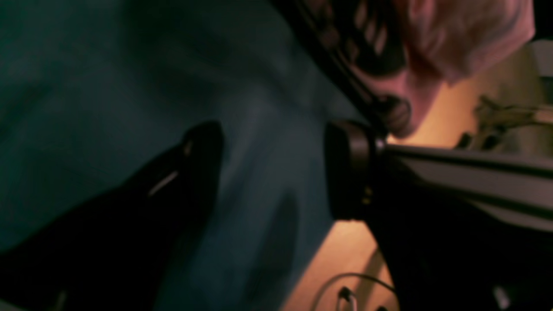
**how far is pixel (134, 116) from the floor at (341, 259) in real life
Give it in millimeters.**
The floor at (341, 259) and pixel (134, 116) sit about 149 mm from each other.

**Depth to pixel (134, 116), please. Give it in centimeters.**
From the lens, pixel (134, 116) is about 9.2 cm away.

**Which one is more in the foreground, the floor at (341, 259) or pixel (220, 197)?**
Of the floor at (341, 259) and pixel (220, 197), nearest the camera position is pixel (220, 197).

